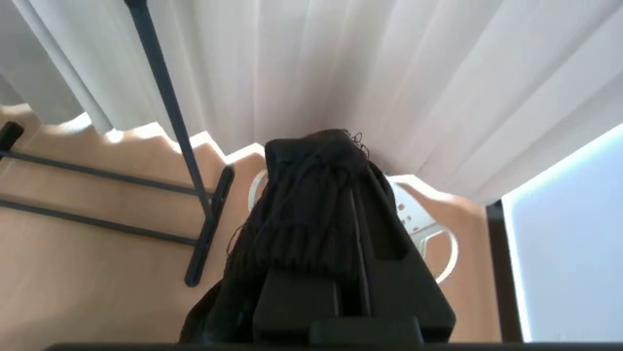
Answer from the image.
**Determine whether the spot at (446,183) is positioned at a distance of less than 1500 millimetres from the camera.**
yes

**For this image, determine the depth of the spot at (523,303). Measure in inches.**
37.4 inches

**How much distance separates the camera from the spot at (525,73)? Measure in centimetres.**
69.1 centimetres

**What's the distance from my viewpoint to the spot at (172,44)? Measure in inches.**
32.6 inches

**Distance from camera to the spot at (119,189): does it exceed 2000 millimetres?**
no

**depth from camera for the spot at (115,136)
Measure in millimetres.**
1159 millimetres

